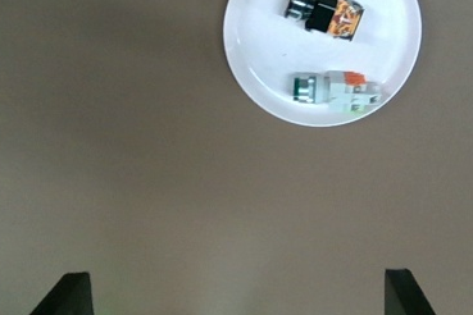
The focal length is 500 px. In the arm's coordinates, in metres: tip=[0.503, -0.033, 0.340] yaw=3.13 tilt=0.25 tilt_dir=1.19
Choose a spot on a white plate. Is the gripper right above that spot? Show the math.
White plate: pixel (269, 46)
Going straight down, the gripper lands at: (287, 40)
Error right in the image ~ -0.017 m
Error up in the image ~ -0.006 m
Image right, in the arm's axes = (cos(yaw), sin(yaw)) = (cos(3.13), sin(3.13)) = (-1.000, 0.012)
Image up, in the arm's axes = (-sin(yaw), cos(yaw)) = (-0.012, -1.000)
Move = error right * image right + error up * image up = -0.017 * (-1.000, 0.012) + (-0.006) * (-0.012, -1.000) = (0.017, 0.006) m
Target = tip + move = (0.503, -0.033) + (0.017, 0.006) = (0.520, -0.027) m
Length of the move = sqrt(0.017**2 + 0.006**2) = 0.018 m
Lined up (within 0.02 m)? 0.018 < 0.02, so yes
